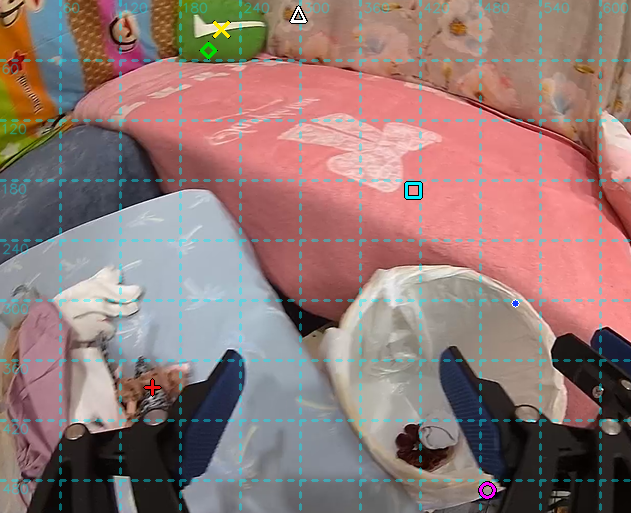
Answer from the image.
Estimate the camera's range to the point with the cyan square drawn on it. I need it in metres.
0.403
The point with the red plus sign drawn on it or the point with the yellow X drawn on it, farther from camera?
point with the yellow X drawn on it
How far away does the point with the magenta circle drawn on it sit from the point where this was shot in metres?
0.168
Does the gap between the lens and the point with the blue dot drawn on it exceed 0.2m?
Yes
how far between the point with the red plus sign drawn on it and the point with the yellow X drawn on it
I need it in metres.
1.162
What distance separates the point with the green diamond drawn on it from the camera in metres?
0.912
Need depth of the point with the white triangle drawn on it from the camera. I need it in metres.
0.844
